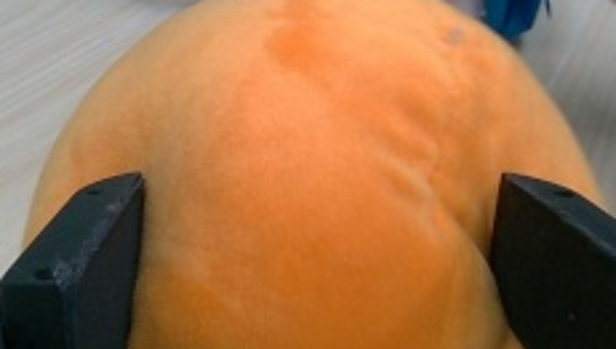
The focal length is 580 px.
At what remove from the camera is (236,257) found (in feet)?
0.257

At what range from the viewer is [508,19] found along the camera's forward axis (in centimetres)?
28.6

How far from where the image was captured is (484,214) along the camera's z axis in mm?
95

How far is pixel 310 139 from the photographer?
0.278ft

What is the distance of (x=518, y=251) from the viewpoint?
0.282 ft

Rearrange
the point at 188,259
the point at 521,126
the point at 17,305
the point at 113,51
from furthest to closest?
the point at 113,51 → the point at 521,126 → the point at 188,259 → the point at 17,305

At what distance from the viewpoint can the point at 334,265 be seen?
78 mm

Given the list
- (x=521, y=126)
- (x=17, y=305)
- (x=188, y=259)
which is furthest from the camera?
(x=521, y=126)

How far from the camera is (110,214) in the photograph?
74mm

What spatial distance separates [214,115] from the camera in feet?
0.284

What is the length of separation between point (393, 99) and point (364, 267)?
1.07 inches

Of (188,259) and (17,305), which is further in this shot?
(188,259)

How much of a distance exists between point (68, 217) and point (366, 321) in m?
0.041

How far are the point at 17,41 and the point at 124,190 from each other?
9.15 inches

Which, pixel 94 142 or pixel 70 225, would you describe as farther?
pixel 94 142

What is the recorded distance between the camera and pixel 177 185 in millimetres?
84

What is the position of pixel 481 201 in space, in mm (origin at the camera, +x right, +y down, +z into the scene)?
(28, 4, 95)

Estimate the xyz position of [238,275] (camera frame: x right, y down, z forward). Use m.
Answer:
(-0.009, 0.014, 0.078)

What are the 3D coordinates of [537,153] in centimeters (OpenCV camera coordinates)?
(4.0, -0.4, 10.5)

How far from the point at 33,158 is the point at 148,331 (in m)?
0.160

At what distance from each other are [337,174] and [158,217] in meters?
0.027

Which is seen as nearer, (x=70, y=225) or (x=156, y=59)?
(x=70, y=225)
